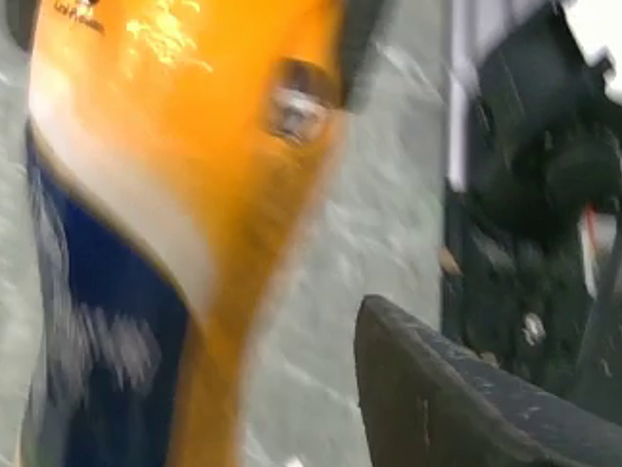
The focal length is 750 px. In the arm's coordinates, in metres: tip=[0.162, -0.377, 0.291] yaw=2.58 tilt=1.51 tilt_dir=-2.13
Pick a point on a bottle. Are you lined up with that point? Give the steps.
Bottle: pixel (189, 118)
Spot straight below the gripper: (175, 309)
Offset right in the picture ≈ 0.005 m
Offset up in the picture ≈ 0.005 m
Picture right, in the arm's axes = (cos(yaw), sin(yaw)) = (cos(2.58), sin(2.58)) = (-0.846, 0.533)
Picture up, in the arm's axes = (-sin(yaw), cos(yaw)) = (-0.533, -0.846)
Move = offset right * picture right + offset up * picture up = 0.005 * (-0.846, 0.533) + 0.005 * (-0.533, -0.846) = (-0.007, -0.002) m
Target = tip + move = (0.162, -0.377) + (-0.007, -0.002) = (0.155, -0.379) m
Length of the move = sqrt((-0.007)^2 + (-0.002)^2) = 0.007 m
Lined up (within 0.02 m)? 0.007 < 0.02, so yes
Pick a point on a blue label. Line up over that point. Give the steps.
Blue label: pixel (98, 421)
Spot straight below the gripper: (175, 309)
Offset right in the picture ≈ -0.015 m
Offset up in the picture ≈ -0.018 m
Picture right, in the arm's axes = (cos(yaw), sin(yaw)) = (cos(2.58), sin(2.58)) = (-0.846, 0.533)
Picture up, in the arm's axes = (-sin(yaw), cos(yaw)) = (-0.533, -0.846)
Move = offset right * picture right + offset up * picture up = -0.015 * (-0.846, 0.533) + (-0.018) * (-0.533, -0.846) = (0.022, 0.007) m
Target = tip + move = (0.162, -0.377) + (0.022, 0.007) = (0.184, -0.370) m
Length of the move = sqrt(0.022^2 + 0.007^2) = 0.023 m
Lined up to begin with (within 0.02 m)? 0.023 >= 0.02, so no
